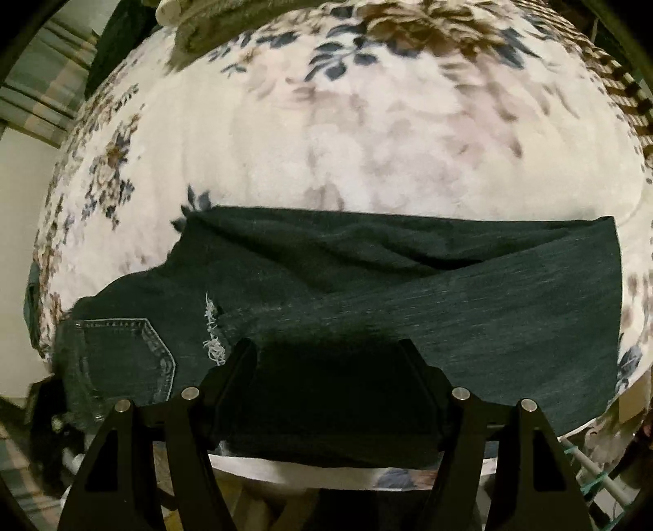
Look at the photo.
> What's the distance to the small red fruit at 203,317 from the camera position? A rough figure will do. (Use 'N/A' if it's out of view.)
N/A
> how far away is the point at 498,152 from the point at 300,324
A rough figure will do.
roughly 18 cm
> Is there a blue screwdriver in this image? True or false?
false
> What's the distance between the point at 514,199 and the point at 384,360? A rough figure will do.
roughly 13 cm
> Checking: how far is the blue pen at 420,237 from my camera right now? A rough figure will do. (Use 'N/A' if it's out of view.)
N/A
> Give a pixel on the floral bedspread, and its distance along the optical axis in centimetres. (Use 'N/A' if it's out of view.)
326,123, 16 cm
